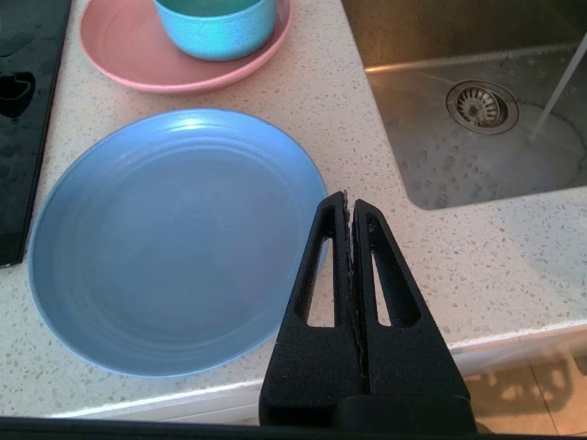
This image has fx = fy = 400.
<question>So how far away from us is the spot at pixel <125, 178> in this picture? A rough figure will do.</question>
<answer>Relative to the camera, the spot at pixel <125, 178> sits at a depth of 32 centimetres.</answer>
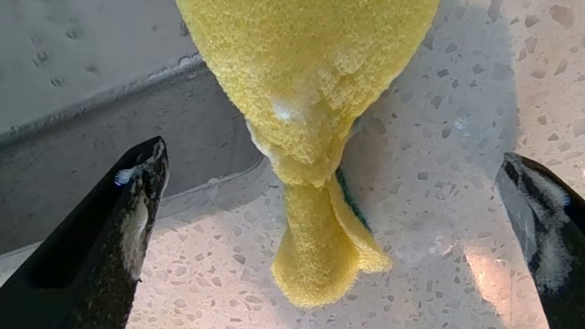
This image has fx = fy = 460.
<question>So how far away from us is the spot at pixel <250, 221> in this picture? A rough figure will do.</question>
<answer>Relative to the camera, the spot at pixel <250, 221> sits at a depth of 14 centimetres.</answer>
